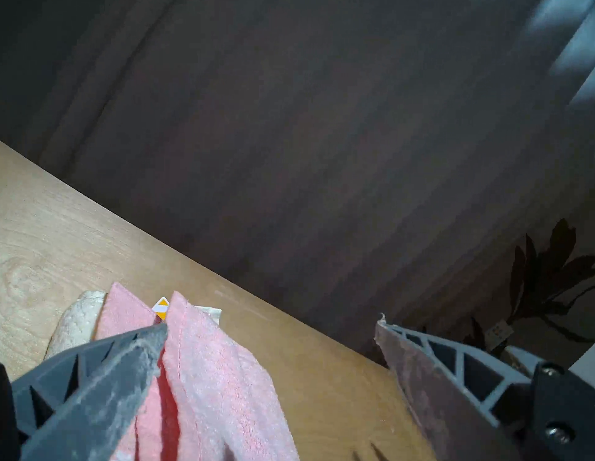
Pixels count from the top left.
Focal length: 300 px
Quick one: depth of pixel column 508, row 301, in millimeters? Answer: Roughly 1316 millimeters.
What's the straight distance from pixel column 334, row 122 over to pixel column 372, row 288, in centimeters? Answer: Straight line: 70.7 centimeters.
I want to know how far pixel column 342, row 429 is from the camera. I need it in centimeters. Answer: About 39.9 centimeters from the camera.
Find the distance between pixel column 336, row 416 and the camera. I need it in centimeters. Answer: The camera is 41.3 centimeters from pixel column 336, row 416.
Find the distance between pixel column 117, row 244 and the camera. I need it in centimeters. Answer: The depth is 35.4 centimeters.
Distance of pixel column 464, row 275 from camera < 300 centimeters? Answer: yep
